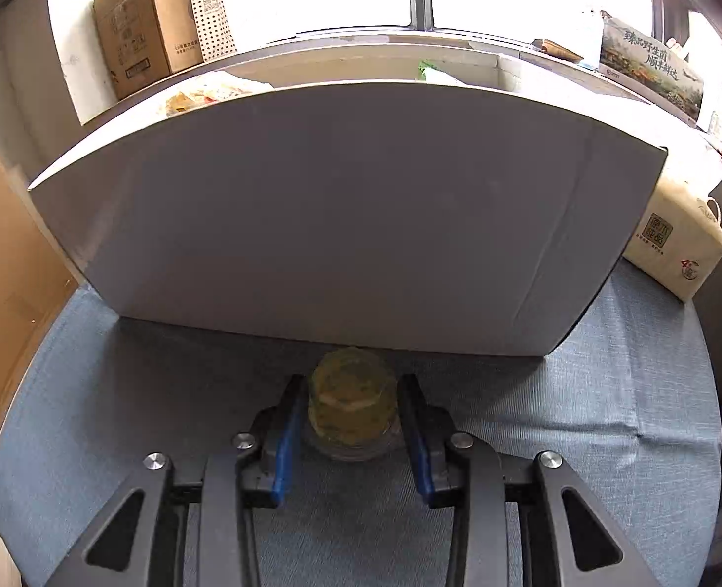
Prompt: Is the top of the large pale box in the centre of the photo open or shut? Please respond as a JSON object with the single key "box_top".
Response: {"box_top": "open"}

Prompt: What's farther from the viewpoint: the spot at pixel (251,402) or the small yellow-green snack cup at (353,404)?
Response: From the camera's viewpoint, the farther of the spot at pixel (251,402) and the small yellow-green snack cup at (353,404) is the spot at pixel (251,402).

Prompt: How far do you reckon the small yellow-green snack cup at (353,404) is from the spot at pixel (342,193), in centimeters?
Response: The actual distance between the small yellow-green snack cup at (353,404) and the spot at pixel (342,193) is close to 7.7 cm.

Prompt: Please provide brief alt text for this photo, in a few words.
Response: Robot gripper at a small cup before a large box

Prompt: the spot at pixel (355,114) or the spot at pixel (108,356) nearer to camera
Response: Of the spot at pixel (355,114) and the spot at pixel (108,356), the lower depth value goes to the spot at pixel (355,114).

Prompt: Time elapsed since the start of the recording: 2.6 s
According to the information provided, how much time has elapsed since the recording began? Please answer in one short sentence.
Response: The elapsed time since the recording began is 2.6 seconds.

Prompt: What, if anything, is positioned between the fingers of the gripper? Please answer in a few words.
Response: A small, round, yellowish-green cup

